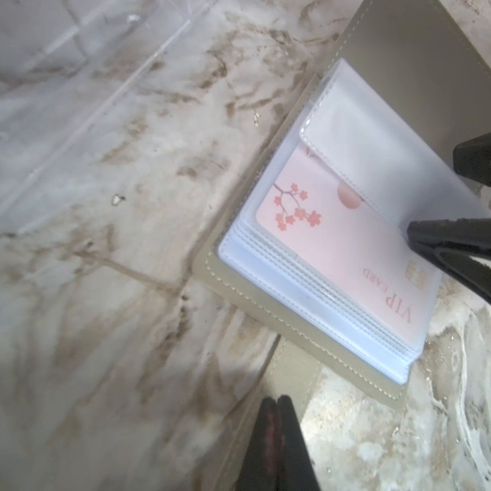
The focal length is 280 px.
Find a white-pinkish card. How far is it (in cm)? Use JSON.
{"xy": [311, 210], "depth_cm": 10.7}
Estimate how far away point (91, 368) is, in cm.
8.1
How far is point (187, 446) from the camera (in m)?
0.087
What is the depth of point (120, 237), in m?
0.090
